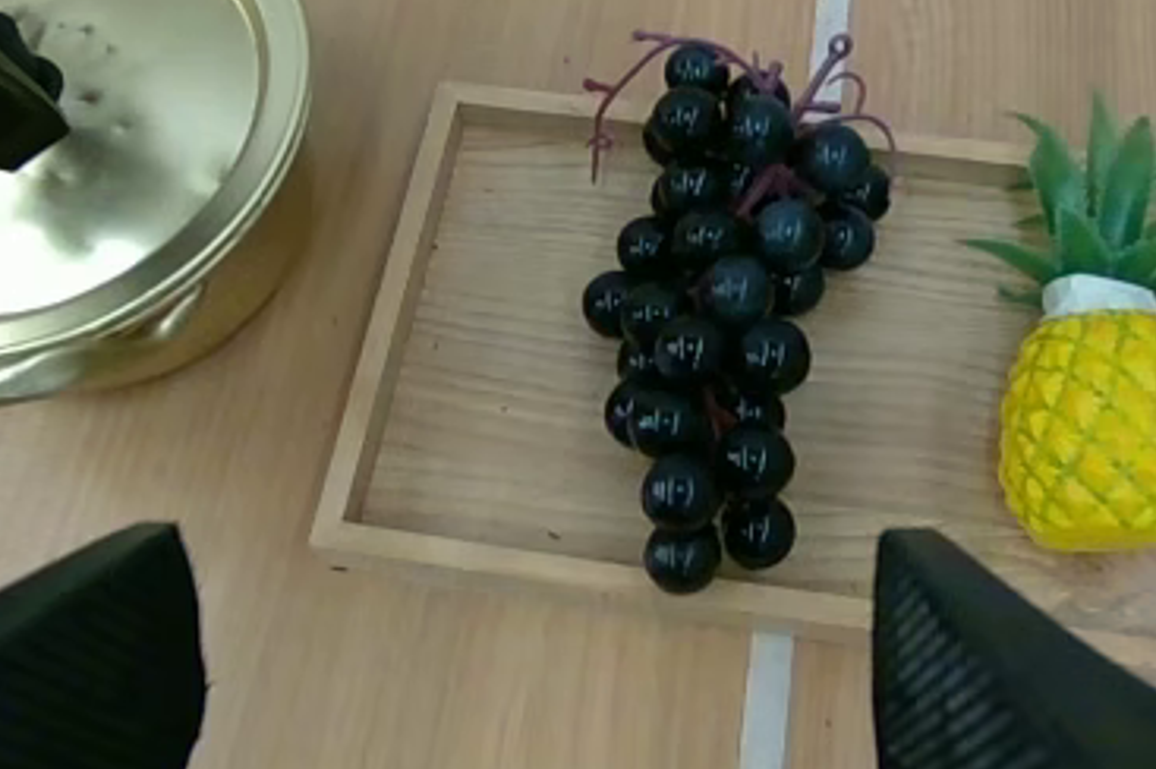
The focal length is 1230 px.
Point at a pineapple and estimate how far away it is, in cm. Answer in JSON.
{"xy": [1110, 411], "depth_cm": 30.9}
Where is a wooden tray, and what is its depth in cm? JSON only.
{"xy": [480, 468], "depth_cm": 36.7}
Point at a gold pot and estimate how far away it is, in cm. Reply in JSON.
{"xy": [86, 269], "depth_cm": 33.2}
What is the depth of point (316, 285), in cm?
40.7
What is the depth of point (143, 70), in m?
0.359
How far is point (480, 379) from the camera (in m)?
0.380
